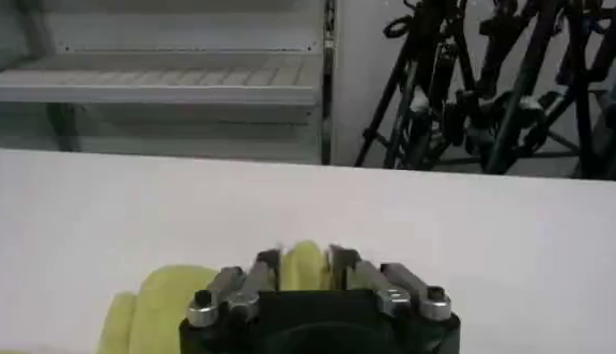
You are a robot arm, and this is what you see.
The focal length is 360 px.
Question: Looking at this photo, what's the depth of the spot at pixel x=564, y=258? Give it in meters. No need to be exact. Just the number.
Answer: 0.21

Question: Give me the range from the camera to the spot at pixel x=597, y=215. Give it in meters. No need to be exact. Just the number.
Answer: 0.25

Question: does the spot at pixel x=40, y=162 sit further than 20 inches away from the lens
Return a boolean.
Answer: false

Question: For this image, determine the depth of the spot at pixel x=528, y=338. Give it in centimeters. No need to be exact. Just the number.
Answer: 17

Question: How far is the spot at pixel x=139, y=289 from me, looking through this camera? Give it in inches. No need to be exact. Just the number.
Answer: 7

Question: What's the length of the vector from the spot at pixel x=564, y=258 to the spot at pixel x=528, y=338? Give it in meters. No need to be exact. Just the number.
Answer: 0.07

